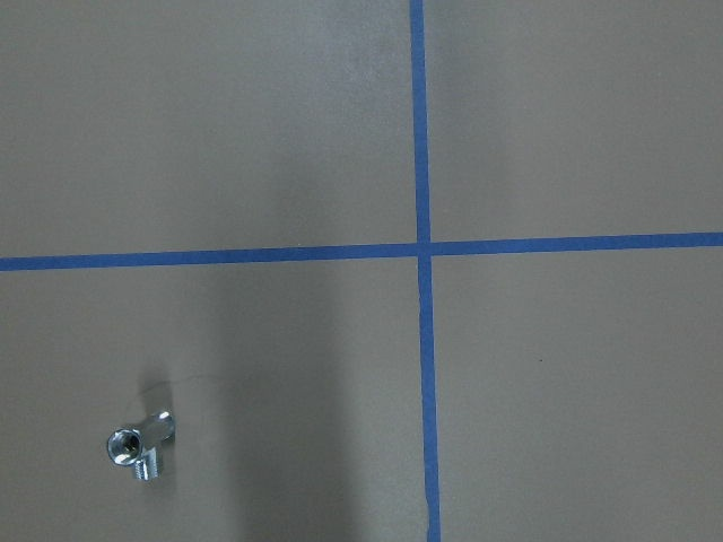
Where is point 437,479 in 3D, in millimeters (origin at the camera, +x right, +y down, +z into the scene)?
(56, 155, 384)

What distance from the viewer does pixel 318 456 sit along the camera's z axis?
15.32 inches

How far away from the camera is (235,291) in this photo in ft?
1.301

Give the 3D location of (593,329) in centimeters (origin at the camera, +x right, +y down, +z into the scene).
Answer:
(17.0, 4.4, 38.2)

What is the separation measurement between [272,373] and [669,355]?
11.50 inches

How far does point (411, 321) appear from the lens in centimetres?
38.9

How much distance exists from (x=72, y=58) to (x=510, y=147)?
1.137ft

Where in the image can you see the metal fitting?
(140, 442)

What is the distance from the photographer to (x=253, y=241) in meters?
0.397

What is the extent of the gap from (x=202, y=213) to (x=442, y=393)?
226mm

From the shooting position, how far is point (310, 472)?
0.389m

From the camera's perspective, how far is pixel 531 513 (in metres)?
0.380

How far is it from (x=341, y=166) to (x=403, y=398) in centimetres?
18.0

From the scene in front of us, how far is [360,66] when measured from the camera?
39.7 cm

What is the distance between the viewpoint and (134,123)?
1.327ft

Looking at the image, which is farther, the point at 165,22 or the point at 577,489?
the point at 165,22
